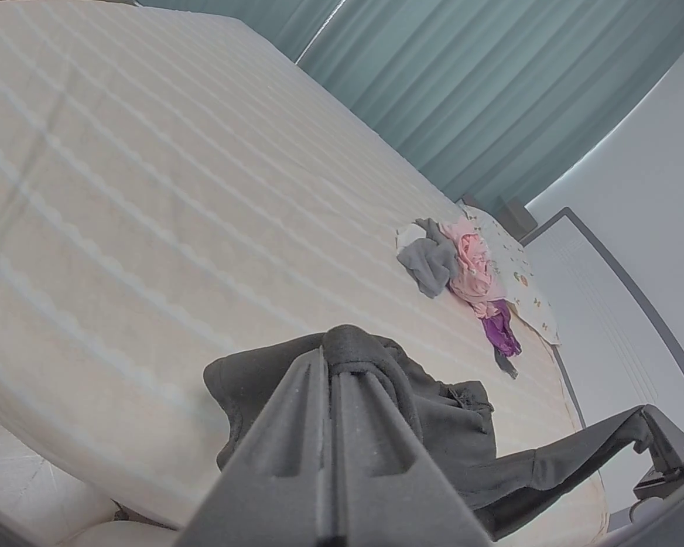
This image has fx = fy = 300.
**Question:** Estimate how far from the lens the spot at column 414, row 269 is. Answer in millimetres.
**Answer:** 689

**Question:** Estimate how far from the lens the spot at column 125, row 380 is. Answer in millimetres.
**Answer:** 233

**Question:** Estimate how far from the lens the spot at column 540, row 149 is. Answer in millimetres.
**Answer:** 1582

**Question:** Estimate how far from the lens the spot at column 91, row 29 is. Answer in millimetres.
**Answer:** 371

